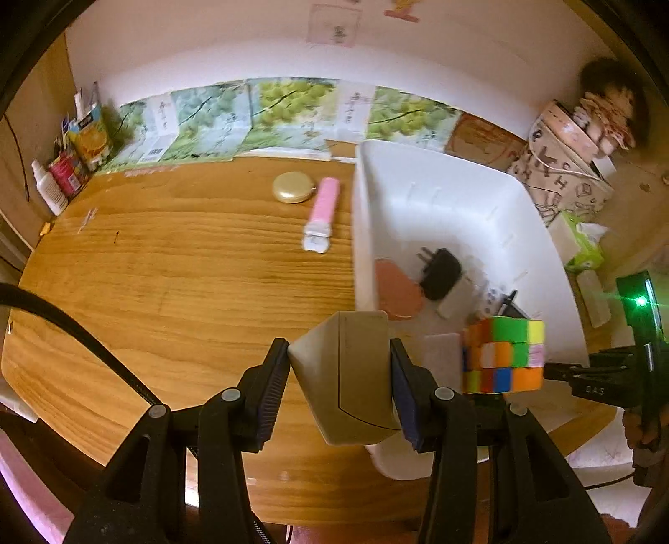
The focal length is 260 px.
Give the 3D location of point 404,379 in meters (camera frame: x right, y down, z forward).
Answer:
(0.025, 0.035, 0.084)

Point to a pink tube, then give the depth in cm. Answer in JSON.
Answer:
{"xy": [322, 214], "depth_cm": 28.1}

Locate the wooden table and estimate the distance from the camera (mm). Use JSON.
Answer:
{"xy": [167, 293], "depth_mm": 239}

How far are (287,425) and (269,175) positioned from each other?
31.6 centimetres

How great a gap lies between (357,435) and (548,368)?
0.253 meters

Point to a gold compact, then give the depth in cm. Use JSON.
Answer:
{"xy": [293, 187], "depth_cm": 30.7}

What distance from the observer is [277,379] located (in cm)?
9.0

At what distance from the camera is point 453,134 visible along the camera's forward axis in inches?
15.56

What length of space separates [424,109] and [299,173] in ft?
0.837

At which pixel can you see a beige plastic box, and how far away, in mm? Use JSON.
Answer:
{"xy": [349, 377], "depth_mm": 99}

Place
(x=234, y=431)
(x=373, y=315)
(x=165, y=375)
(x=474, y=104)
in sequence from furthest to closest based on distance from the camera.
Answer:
(x=474, y=104), (x=165, y=375), (x=373, y=315), (x=234, y=431)

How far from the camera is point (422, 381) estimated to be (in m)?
0.082

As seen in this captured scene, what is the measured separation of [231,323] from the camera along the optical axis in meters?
0.235

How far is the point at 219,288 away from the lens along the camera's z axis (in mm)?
251

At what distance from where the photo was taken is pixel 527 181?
0.366 m

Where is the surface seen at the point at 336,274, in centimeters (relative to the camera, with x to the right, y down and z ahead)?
(0.1, -0.5, 27.5)

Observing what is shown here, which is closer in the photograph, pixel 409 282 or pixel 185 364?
pixel 185 364

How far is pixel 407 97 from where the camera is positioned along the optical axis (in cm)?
34.0

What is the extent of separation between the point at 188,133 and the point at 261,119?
0.155m

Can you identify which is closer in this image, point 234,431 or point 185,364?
point 234,431

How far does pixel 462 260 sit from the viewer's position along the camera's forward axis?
0.304m

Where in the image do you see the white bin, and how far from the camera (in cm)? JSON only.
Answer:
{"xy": [364, 234], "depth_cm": 20.7}
